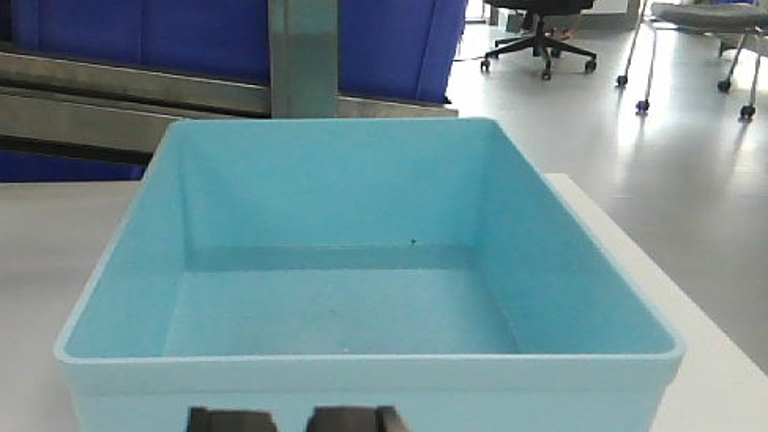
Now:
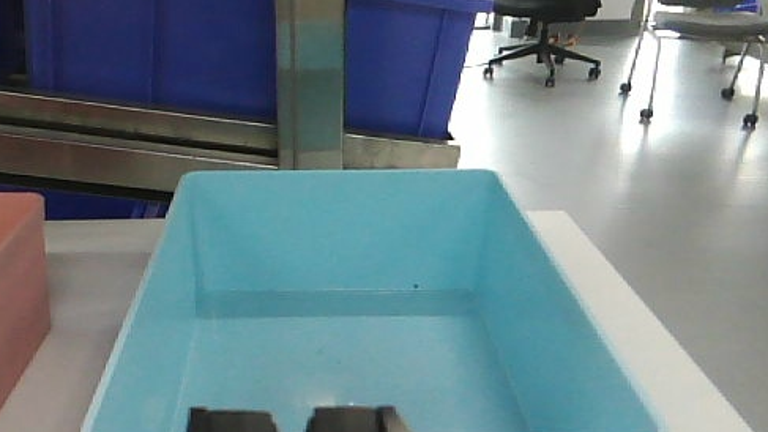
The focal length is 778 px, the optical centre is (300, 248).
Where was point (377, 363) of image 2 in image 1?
[374, 313]
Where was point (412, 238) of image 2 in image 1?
[409, 190]
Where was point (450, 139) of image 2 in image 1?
[447, 103]
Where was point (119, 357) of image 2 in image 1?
[99, 282]
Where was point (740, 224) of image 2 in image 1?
[738, 213]
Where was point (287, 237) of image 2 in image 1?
[280, 189]
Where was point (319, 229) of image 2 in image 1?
[313, 180]
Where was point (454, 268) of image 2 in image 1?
[453, 221]
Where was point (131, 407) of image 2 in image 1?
[114, 340]
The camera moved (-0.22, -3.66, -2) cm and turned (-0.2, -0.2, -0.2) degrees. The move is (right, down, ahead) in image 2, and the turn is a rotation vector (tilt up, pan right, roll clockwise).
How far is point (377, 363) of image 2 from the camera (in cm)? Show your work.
In image 1: (374, 313)
Lens distortion: small
Without the rotation = (374, 313) rotated by (0.2, 0.2, 0.2) degrees = (376, 311)
Shift in y = 311 - 363 = -52 px
Pixels from centre = 311 - 248 = 63 px
Depth = (focal length × move down - pixels from centre × move ahead) / shift = (778 × (-3.66) - 63 × (-2)) / (-52) = (-2847.48 - (-126)) / (-52) = -2721.48 / (-52) = 52.3 cm
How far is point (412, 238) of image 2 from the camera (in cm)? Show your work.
In image 1: (409, 190)
Lens distortion: small
Without the rotation = (409, 190) rotated by (0.2, 0.2, 0.2) degrees = (412, 188)
Shift in y = 188 - 238 = -50 px
Pixels from centre = 188 - 248 = -60 px
Depth = (focal length × move down - pixels from centre × move ahead) / shift = (778 × (-3.66) - (-60) × (-2)) / (-50) = (-2847.48 - 120) / (-50) = -2967.48 / (-50) = 59.3 cm
